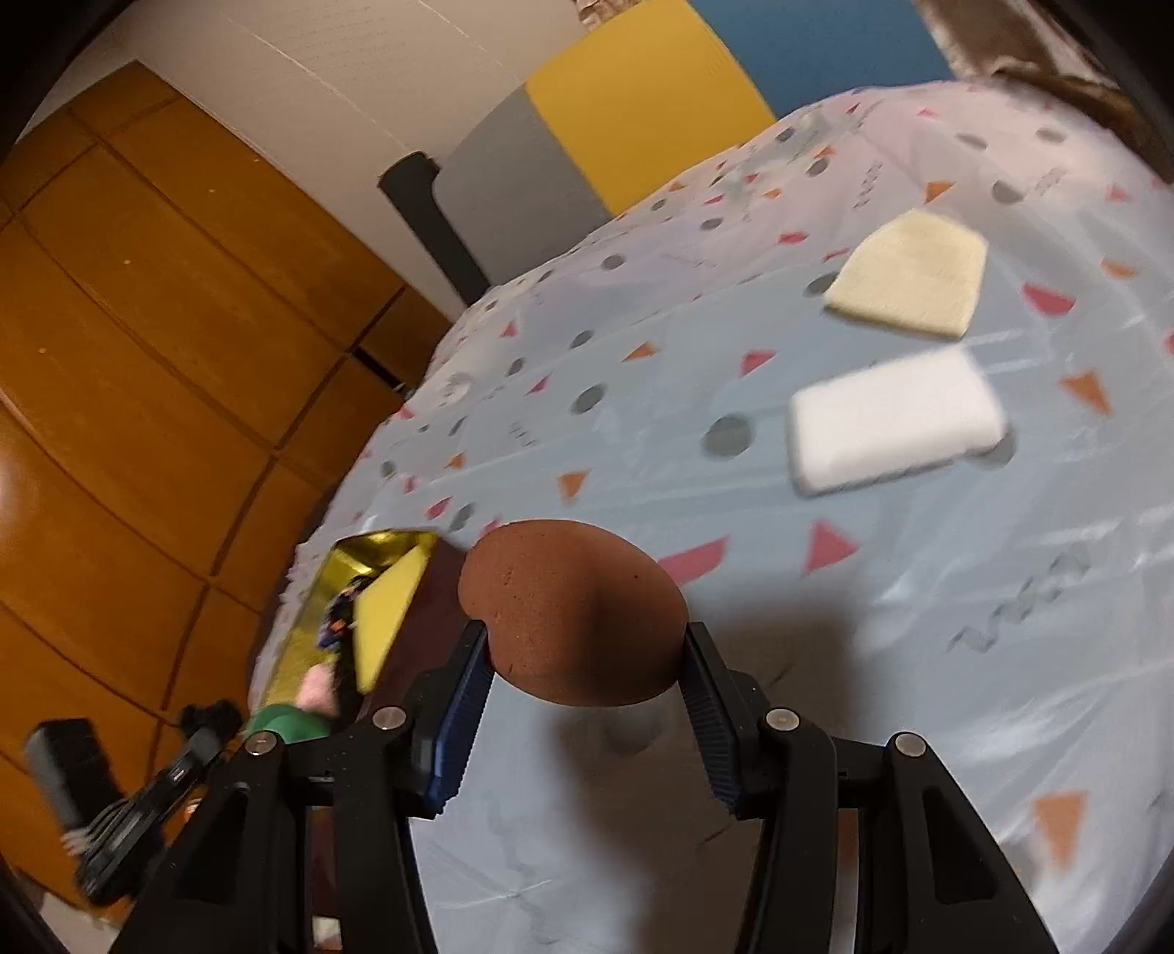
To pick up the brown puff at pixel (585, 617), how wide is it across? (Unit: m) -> around 0.058 metres
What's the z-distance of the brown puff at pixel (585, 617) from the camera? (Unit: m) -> around 0.101 metres
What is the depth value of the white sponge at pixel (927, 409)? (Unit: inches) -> around 5.7 inches
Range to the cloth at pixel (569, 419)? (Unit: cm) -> around 35.0 centimetres
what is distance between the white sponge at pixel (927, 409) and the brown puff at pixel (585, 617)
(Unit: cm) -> around 16.3 centimetres
